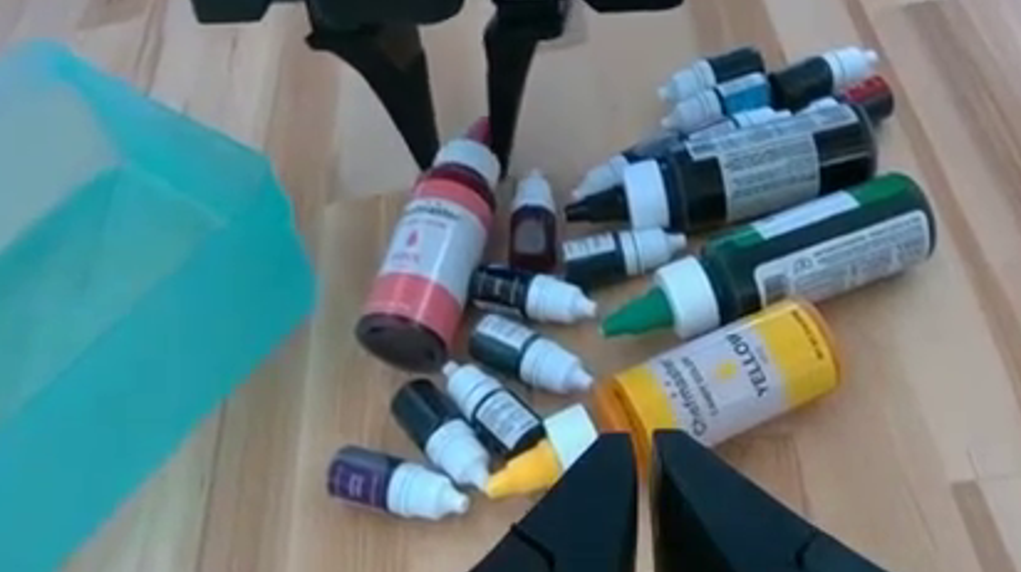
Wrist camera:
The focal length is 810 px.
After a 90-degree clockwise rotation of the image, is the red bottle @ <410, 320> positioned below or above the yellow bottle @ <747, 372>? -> above
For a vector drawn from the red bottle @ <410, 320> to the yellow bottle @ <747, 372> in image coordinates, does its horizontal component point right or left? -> right
